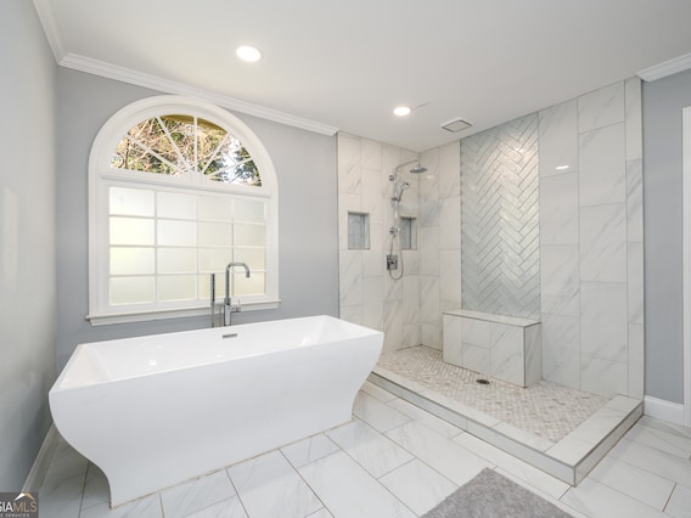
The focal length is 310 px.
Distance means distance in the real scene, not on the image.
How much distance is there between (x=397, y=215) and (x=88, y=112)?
3.02 m

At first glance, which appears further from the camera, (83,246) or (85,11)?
(83,246)

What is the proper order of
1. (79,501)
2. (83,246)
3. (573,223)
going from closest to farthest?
(79,501) → (83,246) → (573,223)

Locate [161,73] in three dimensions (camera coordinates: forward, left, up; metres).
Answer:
(2.35, 1.39, 1.41)

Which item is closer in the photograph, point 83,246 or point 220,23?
point 220,23

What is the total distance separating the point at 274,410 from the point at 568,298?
2648mm

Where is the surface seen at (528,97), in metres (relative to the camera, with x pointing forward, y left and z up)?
(2.68, -1.62, 1.42)

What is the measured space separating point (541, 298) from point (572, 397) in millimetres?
862

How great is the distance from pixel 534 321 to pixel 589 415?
90 centimetres

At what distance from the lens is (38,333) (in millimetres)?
1749

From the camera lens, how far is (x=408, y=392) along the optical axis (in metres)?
2.63

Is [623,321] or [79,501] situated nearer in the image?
[79,501]

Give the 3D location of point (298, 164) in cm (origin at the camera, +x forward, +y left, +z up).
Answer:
(314, 47, 96)

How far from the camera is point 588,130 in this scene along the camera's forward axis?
2.59m

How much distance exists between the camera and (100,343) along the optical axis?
2010 millimetres

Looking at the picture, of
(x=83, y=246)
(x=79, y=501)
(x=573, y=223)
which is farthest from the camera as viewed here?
(x=573, y=223)

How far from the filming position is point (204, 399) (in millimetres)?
1618

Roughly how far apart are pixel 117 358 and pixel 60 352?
1.54ft

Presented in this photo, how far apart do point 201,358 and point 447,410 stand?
1.90 m

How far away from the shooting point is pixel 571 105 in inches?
106

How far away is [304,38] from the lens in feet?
6.46

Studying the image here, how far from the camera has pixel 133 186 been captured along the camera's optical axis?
2391 millimetres

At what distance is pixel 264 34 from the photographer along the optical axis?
1.94 meters
